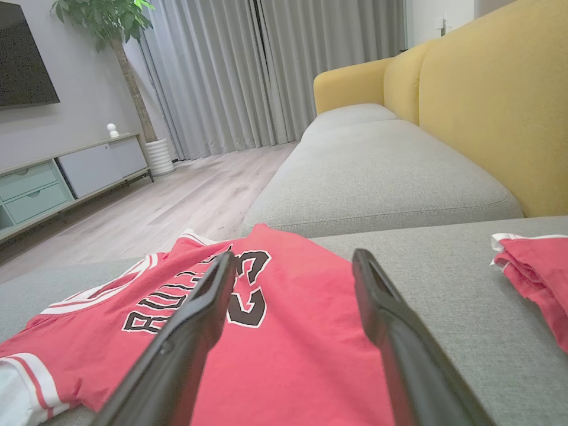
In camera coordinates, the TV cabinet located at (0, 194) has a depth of 169 cm.
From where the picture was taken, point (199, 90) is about 361 cm away.
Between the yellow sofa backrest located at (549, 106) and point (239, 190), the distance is 180 cm.
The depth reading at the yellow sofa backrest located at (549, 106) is 46 cm.
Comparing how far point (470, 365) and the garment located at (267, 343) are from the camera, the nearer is point (470, 365).
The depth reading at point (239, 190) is 210 cm.
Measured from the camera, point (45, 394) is 21 cm away.
